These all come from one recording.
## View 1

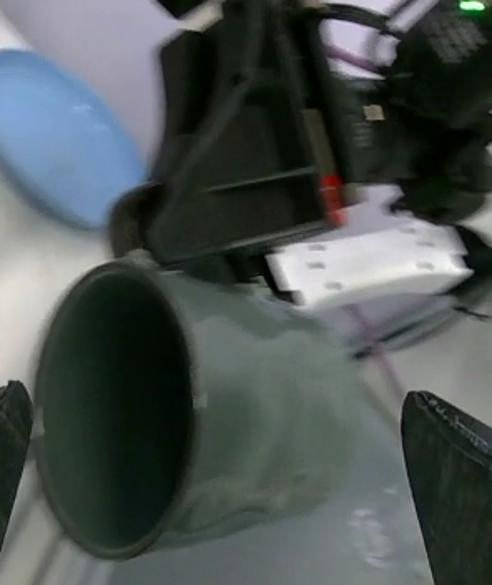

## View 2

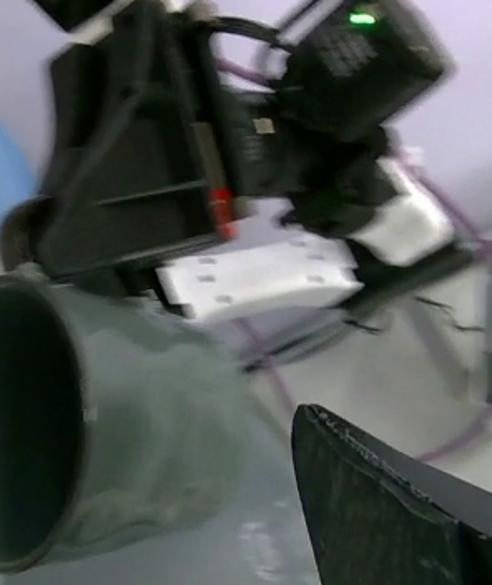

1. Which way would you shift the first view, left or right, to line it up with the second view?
left
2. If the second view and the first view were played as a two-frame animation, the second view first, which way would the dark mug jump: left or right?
right
